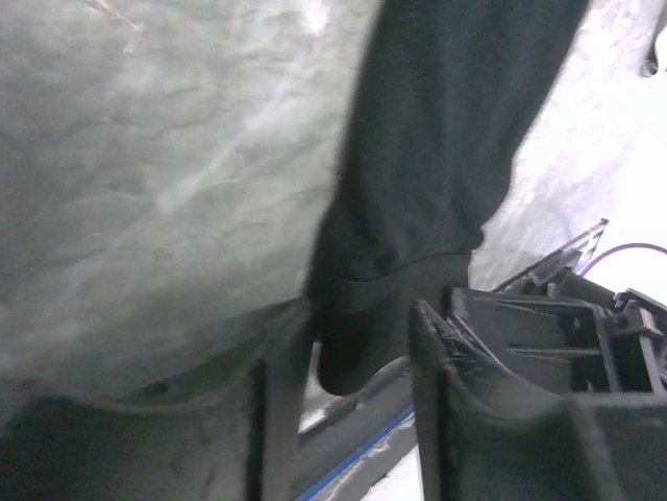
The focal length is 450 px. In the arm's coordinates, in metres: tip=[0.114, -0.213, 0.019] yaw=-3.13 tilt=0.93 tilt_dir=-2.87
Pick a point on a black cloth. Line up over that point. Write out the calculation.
Black cloth: at (466, 56)
Where the gripper would land: (351, 303)
Error right in the picture ≈ 0.061 m
Error up in the picture ≈ 0.065 m
Picture right, in the arm's axes = (cos(yaw), sin(yaw)) = (cos(-3.13), sin(-3.13)) = (-1.000, -0.012)
Picture up, in the arm's axes = (-sin(yaw), cos(yaw)) = (0.012, -1.000)
Move = error right * picture right + error up * picture up = 0.061 * (-1.000, -0.012) + 0.065 * (0.012, -1.000) = (-0.060, -0.066) m
Goal = tip + move = (0.114, -0.213) + (-0.060, -0.066) = (0.054, -0.279) m
Distance to move = sqrt((-0.060)^2 + (-0.066)^2) = 0.089 m
Lined up before the move (within 0.02 m)? 0.089 >= 0.02, so no
